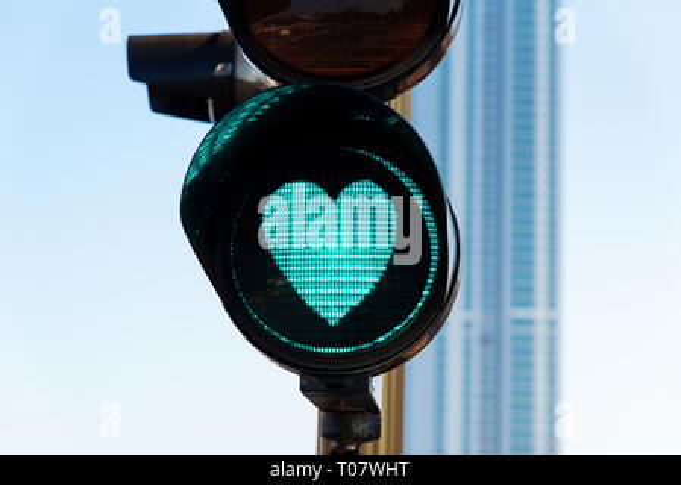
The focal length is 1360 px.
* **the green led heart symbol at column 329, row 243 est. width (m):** 0.134
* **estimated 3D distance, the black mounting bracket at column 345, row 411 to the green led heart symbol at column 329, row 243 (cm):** 17.9
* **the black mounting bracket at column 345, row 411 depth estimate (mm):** 1385
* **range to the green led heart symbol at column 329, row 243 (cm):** 133.6
